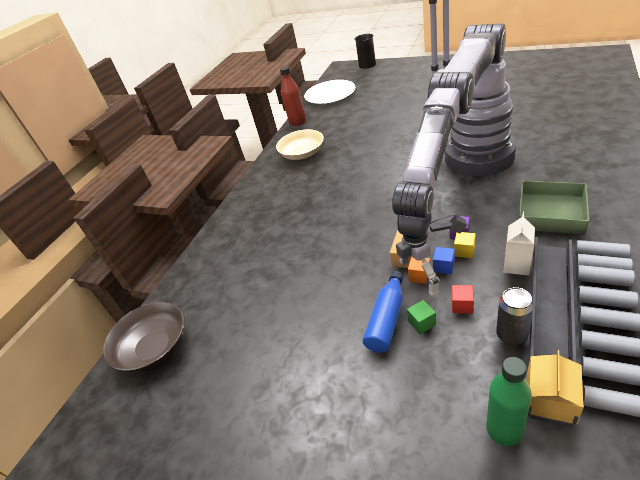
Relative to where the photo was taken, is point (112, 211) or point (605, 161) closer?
point (605, 161)

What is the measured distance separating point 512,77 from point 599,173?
2.206 feet

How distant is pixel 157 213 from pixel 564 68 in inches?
66.57

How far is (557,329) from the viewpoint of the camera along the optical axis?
2.910ft

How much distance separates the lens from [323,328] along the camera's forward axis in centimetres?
102.0

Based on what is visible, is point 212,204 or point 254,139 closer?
point 212,204

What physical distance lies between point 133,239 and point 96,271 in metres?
0.328

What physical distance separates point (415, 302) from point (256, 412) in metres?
0.417

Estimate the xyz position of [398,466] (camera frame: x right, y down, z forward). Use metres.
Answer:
(0.134, 0.387, 0.772)

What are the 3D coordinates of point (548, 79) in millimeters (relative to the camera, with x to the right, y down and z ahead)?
(843, -592, 1667)

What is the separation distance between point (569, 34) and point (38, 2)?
4.250 meters

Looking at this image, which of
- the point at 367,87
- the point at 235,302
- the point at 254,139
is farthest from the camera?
the point at 254,139

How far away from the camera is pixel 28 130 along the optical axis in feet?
7.677

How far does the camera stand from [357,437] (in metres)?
0.822

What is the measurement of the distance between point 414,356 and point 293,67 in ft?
7.639

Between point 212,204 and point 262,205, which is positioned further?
point 212,204

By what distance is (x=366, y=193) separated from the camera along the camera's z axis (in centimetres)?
136.5

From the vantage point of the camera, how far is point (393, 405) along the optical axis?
33.61 inches

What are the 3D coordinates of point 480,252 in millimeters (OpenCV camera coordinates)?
(390, 30, 1098)

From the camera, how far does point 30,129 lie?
2.349m

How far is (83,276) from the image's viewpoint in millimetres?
2070

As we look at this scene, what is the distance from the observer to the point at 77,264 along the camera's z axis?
2.109 metres

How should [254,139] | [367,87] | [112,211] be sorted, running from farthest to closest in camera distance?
[254,139] > [367,87] > [112,211]
